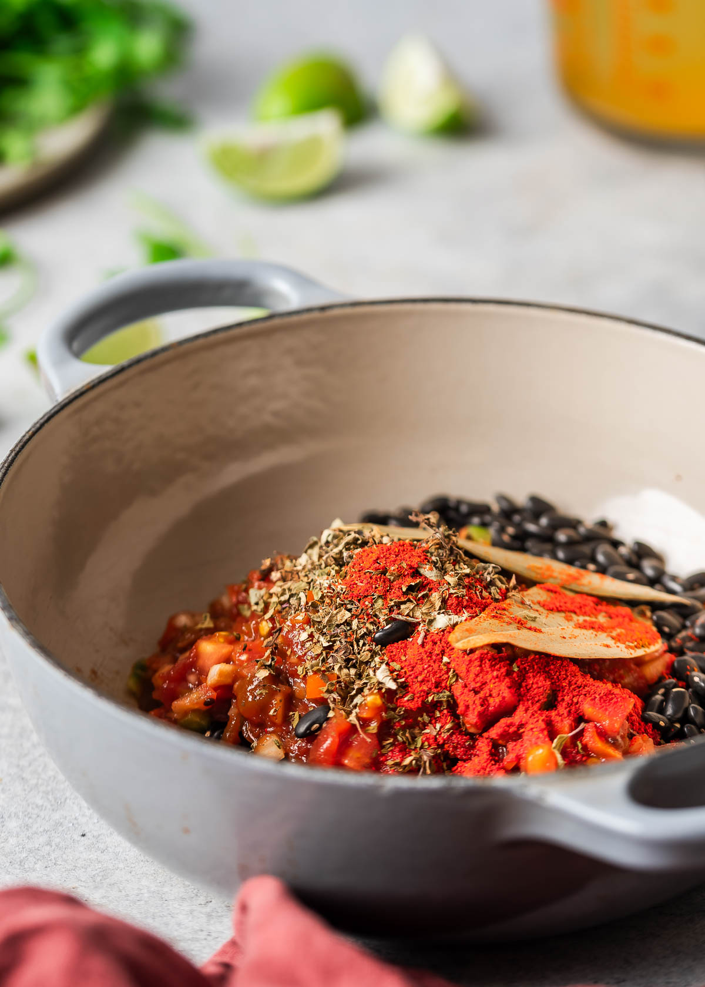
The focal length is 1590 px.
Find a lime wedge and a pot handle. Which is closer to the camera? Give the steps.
Lime wedge: at (281, 155), depth ~ 74.0 cm
Pot handle: at (158, 301), depth ~ 46.9 cm
Depths: 46.9 < 74.0
Closer: pot handle
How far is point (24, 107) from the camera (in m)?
0.742
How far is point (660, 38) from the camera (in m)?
0.656
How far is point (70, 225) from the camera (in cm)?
72.8
